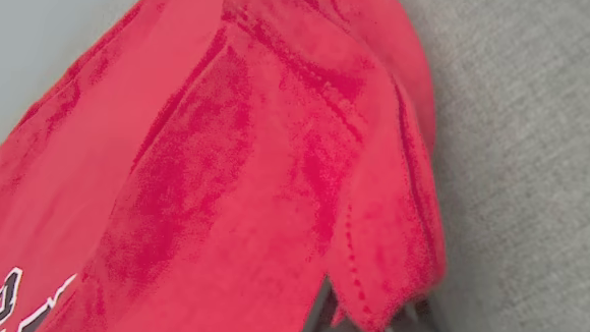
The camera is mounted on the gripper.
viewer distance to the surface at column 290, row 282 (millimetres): 123
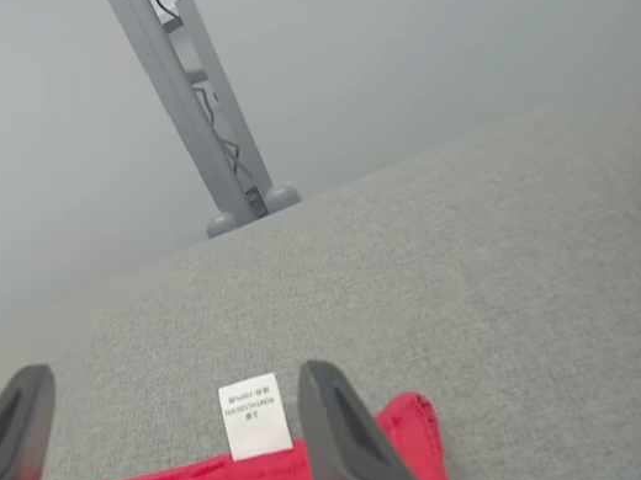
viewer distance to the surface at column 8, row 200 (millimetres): 658
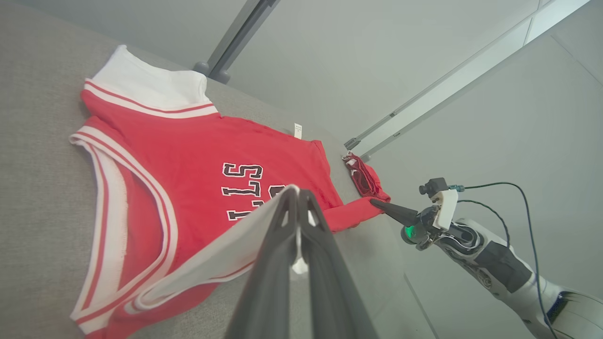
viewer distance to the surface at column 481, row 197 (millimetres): 1018
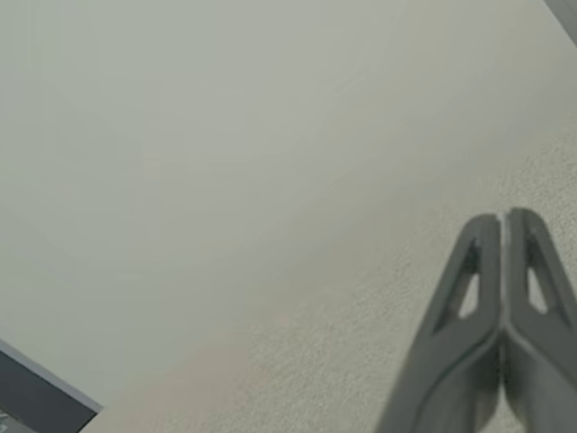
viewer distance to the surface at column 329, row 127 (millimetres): 782
